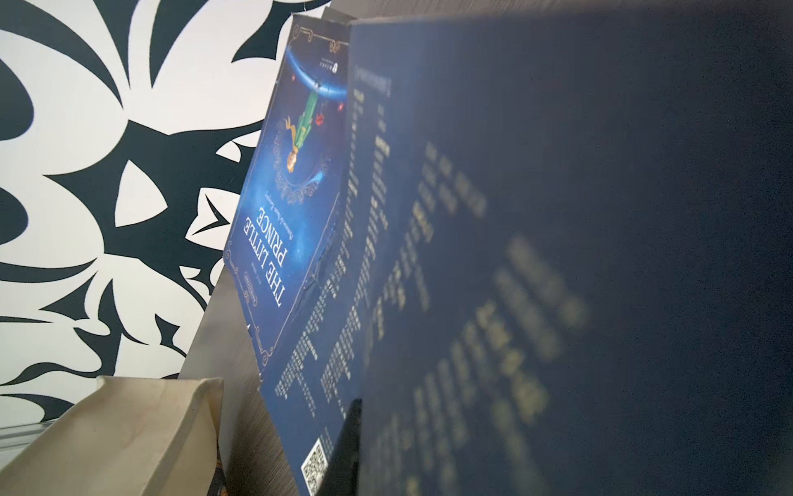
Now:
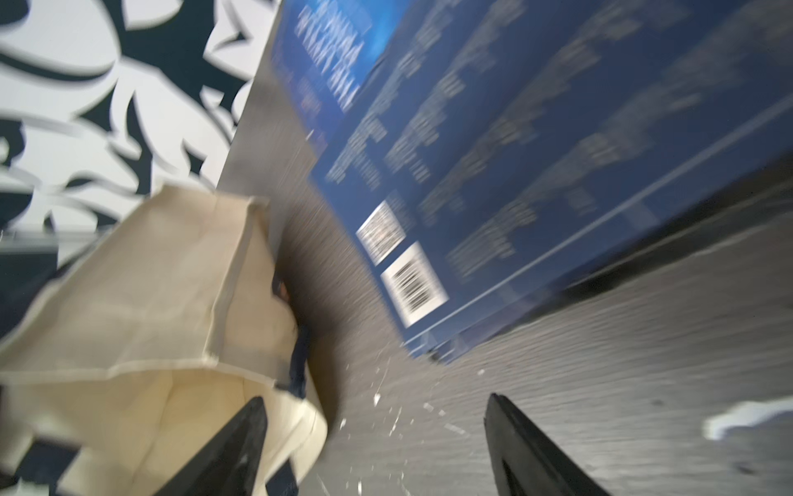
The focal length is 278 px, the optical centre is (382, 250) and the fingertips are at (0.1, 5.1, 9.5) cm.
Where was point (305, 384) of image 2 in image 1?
out of view
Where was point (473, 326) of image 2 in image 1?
out of view
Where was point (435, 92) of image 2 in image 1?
[346, 324]
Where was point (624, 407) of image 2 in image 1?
out of view
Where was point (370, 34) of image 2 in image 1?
[291, 242]
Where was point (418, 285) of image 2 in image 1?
out of view
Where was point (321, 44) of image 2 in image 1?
[259, 245]
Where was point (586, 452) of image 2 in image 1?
out of view
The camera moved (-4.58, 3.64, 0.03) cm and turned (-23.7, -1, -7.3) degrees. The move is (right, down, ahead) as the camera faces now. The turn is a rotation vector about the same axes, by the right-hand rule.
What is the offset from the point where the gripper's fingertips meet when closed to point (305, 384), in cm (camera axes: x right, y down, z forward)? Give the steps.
Same point in image 1: out of view, so can't triangulate
Depth ≈ 26.2 cm
Right of the camera ≈ -7.2 cm
Down from the camera ≈ 11.8 cm
From the fingertips = (right, down, depth) − fingertips = (-7.2, 11.8, 26.2) − (0.1, 5.1, 9.5) = (-7.3, 6.7, 16.7) cm
Would the fingertips close on that exact spot? no
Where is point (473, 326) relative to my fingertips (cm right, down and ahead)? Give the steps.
Same point in image 1: out of view, so can't triangulate
Depth ≈ 13.4 cm
Right of the camera ≈ 4.4 cm
Down from the camera ≈ 3.4 cm
From the fingertips = (right, down, depth) − fingertips = (4.4, 3.4, 13.4) − (0.1, 5.1, 9.5) = (4.3, -1.7, 3.9) cm
Would the fingertips close on that exact spot? no
